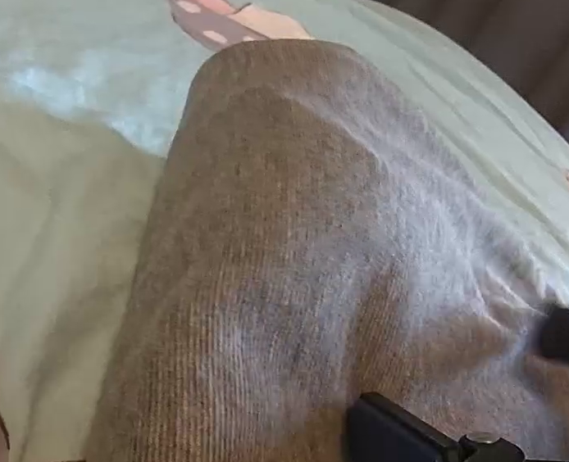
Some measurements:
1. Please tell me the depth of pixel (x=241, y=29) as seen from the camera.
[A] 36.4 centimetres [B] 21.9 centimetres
[A]
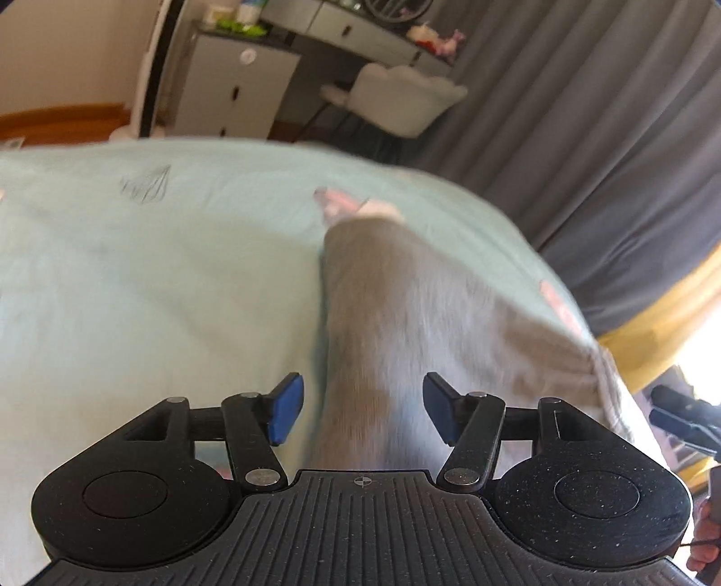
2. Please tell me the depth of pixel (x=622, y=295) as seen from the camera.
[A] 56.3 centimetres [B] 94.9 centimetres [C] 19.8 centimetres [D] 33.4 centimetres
[B]
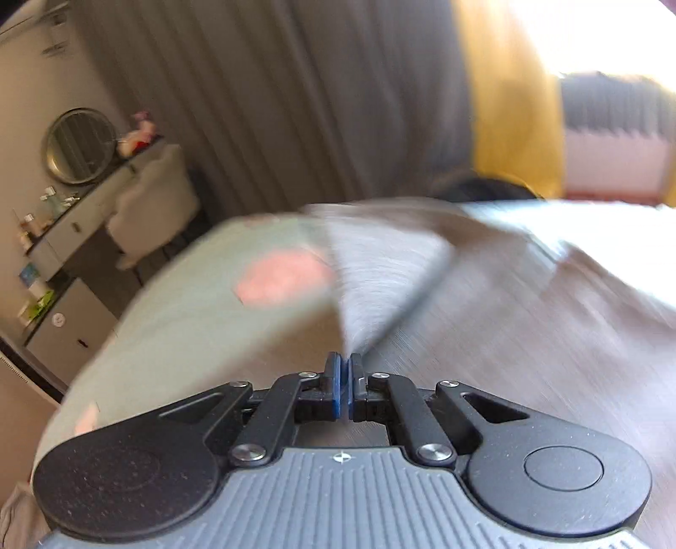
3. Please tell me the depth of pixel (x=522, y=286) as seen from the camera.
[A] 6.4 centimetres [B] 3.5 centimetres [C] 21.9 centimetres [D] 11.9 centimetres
[C]
